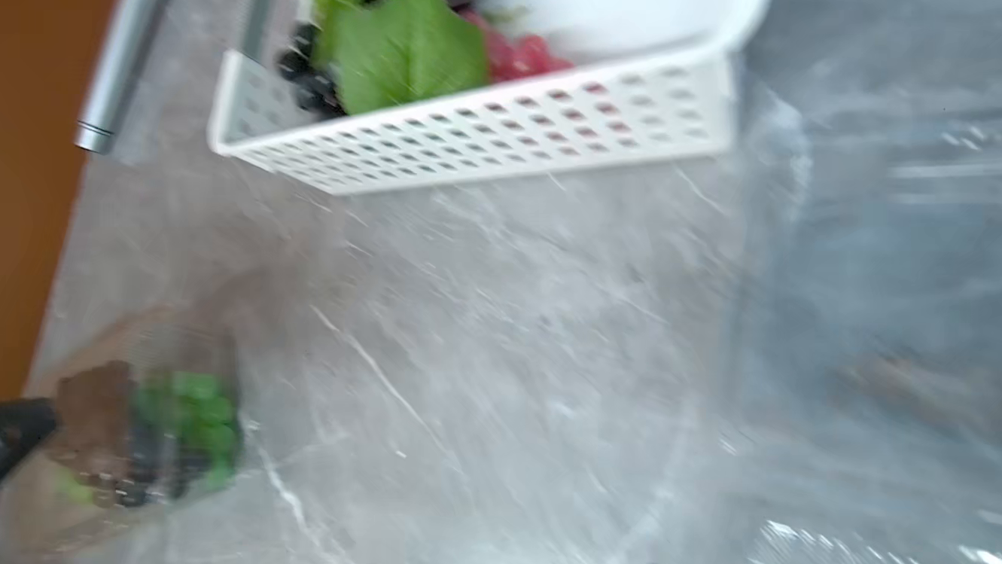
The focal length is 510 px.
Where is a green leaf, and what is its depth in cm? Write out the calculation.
Location: (412, 51)
Opposite edges: (337, 50), (468, 21)
Size in the image = sqrt((468 - 337)^2 + (50 - 21)^2) = 134 px
Physical size: about 6.6 cm
Depth = focal length * physical size / size in the image = 510 * 6.6 / 134 = 25.1 cm
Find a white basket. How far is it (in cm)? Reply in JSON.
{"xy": [633, 108], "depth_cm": 20.5}
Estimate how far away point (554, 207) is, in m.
0.28
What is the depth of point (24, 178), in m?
0.58
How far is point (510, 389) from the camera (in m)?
0.27
